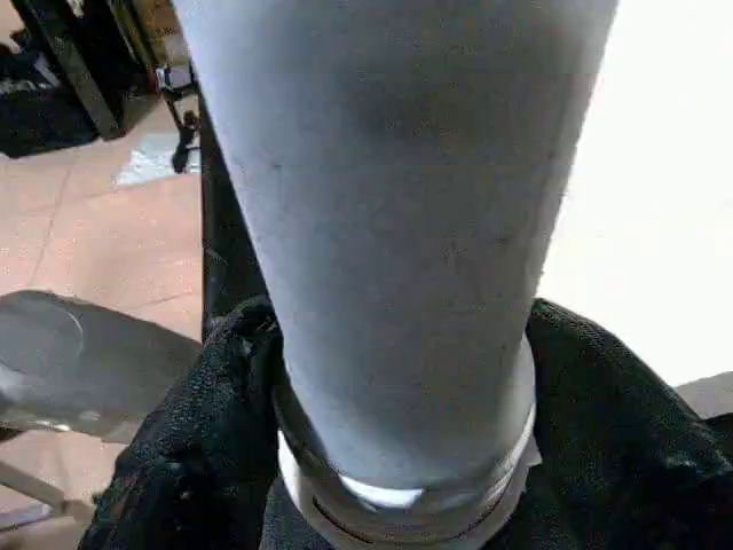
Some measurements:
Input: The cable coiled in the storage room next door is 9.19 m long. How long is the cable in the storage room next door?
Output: The cable in the storage room next door is 9.19 m long.
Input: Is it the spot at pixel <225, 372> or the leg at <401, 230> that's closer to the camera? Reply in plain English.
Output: Between the spot at pixel <225, 372> and the leg at <401, 230>, the one that comes first in depth is the leg at <401, 230>.
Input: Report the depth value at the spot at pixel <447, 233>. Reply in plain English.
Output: The spot at pixel <447, 233> sits 0.049 m from the camera.
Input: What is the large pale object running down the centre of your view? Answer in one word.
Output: Tube
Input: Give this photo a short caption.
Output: Pale tube held between dark grips
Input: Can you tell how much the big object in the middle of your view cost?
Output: No, I can't tell its price from the photo.
